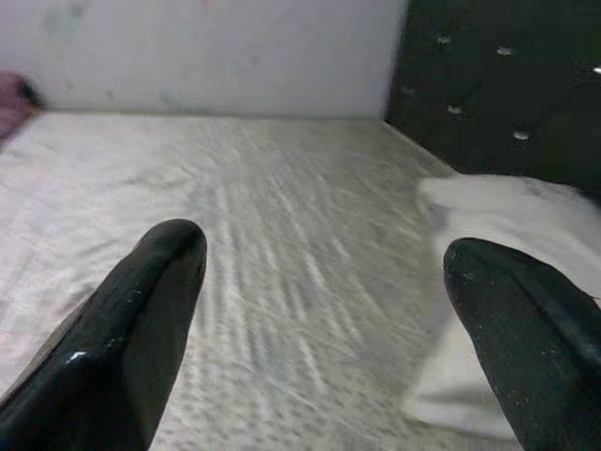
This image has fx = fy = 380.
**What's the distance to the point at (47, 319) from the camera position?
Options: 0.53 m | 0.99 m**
0.53 m

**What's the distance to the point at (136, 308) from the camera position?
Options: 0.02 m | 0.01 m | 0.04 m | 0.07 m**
0.07 m

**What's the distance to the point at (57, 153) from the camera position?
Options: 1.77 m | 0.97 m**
0.97 m

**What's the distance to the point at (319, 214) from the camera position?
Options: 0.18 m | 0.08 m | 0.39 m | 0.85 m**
0.85 m

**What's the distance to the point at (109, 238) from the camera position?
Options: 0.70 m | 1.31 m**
0.70 m

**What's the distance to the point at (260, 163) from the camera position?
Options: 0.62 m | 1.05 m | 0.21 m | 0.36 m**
1.05 m

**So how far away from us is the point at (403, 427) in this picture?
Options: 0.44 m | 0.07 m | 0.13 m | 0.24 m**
0.44 m

